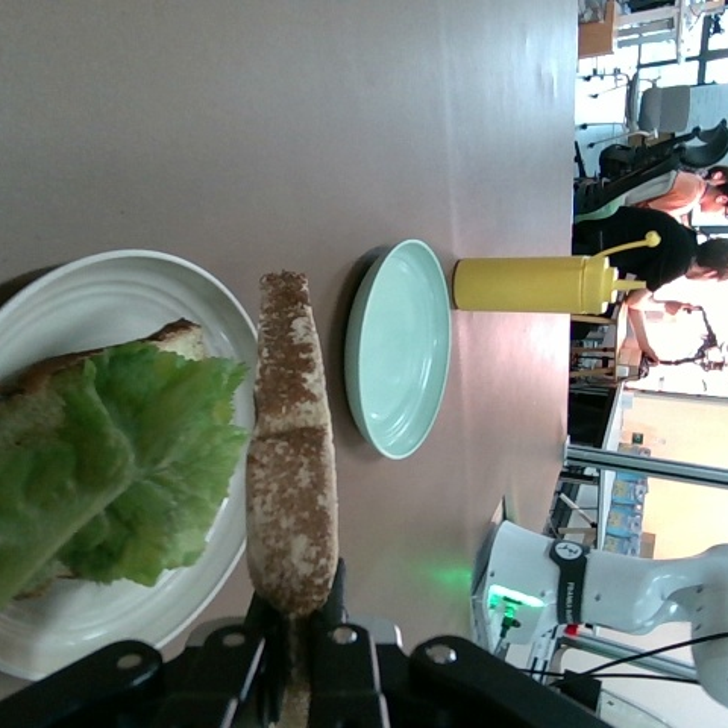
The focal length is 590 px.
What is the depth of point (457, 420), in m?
0.78
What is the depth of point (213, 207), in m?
0.35
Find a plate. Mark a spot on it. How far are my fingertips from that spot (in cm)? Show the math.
Where the fingertips would meet: at (304, 592), depth ≈ 16.4 cm
Plate: at (399, 329), depth ≈ 57.9 cm
Forward = object depth - fingertip depth = 57.9 - 16.4 = 41.5 cm
Right of the fingertips ≈ 6.7 cm
Down from the fingertips ≈ -10.2 cm
Total distance = √(forward² + right² + down²) = √(41.5² + 6.7² + (-10.2)²) = 43.3 cm
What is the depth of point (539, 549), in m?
0.94
